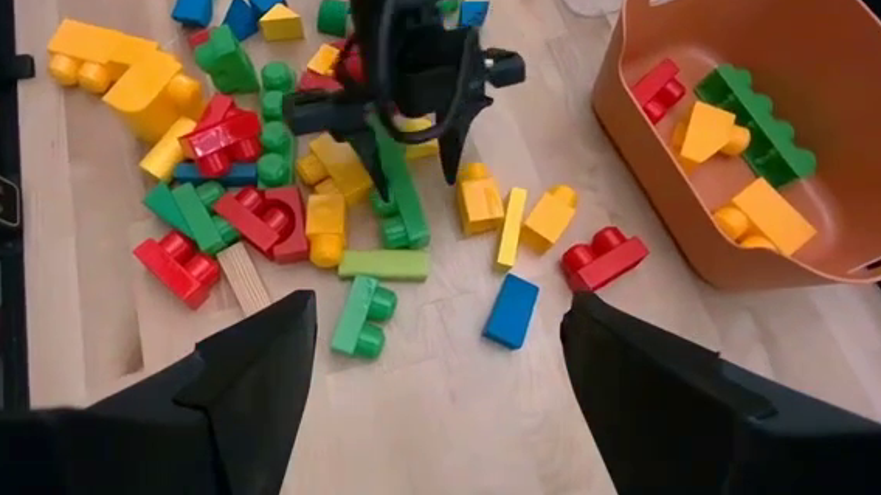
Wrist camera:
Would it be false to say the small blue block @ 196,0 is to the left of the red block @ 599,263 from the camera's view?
no
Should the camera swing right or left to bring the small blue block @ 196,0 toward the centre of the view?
left
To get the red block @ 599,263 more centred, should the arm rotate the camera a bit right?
yes
